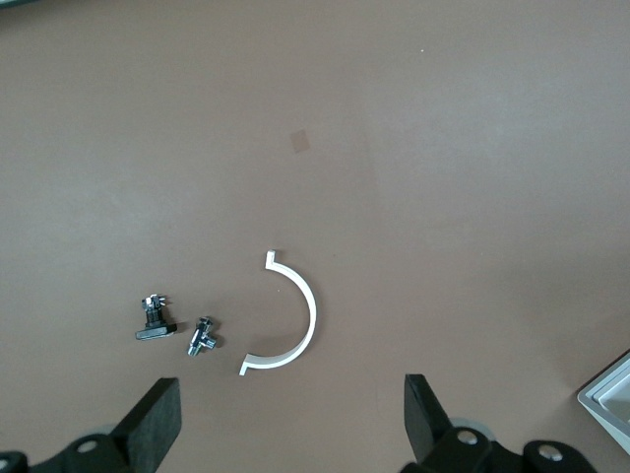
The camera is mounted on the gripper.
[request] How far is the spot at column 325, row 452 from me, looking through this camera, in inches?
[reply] 23.5 inches.
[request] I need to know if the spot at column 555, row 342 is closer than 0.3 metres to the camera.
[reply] No.
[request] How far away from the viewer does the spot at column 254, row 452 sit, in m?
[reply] 0.603 metres.
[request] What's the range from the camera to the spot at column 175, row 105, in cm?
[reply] 56.2 centimetres.
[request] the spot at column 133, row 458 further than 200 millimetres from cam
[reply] No.
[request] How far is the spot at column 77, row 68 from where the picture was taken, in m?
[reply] 0.565 metres.
